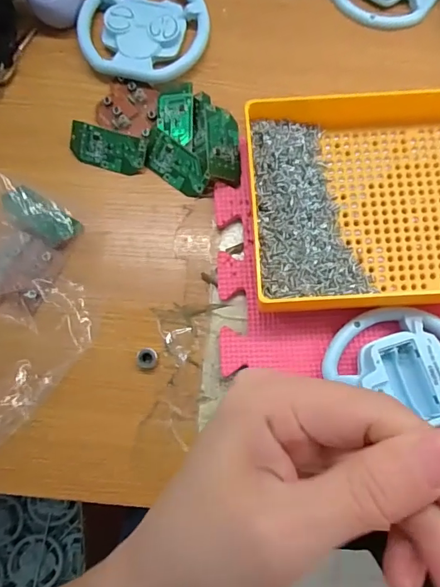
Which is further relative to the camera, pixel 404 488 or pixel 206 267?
pixel 206 267

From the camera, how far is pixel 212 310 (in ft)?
1.082

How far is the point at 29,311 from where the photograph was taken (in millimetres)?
324

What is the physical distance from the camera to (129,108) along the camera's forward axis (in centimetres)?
37.2

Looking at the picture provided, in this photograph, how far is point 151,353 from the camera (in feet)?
1.041

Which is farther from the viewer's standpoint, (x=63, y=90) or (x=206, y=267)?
(x=63, y=90)

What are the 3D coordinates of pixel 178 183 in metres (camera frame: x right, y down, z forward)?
(-0.032, -0.084, 0.355)

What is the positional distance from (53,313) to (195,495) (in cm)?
22.8

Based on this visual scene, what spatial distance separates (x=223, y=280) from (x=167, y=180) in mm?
95

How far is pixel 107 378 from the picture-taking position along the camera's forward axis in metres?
0.317

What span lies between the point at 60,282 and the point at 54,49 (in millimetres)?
206

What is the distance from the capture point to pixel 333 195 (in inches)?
12.97

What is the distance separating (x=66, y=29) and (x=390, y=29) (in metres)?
0.270

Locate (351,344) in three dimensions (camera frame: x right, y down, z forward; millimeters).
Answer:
(92, 37, 310)

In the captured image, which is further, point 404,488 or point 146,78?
point 146,78

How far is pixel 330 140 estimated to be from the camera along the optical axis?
1.132ft

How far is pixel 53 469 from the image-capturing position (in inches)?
11.90

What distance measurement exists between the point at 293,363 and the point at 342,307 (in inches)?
2.01

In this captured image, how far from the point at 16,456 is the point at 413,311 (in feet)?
0.956

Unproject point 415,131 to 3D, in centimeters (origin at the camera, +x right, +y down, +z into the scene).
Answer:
(14.6, -11.9, 34.5)

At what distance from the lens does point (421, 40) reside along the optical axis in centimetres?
39.2

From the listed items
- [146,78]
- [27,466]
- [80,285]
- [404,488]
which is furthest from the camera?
[146,78]

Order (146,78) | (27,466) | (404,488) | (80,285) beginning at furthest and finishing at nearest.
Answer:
1. (146,78)
2. (80,285)
3. (27,466)
4. (404,488)
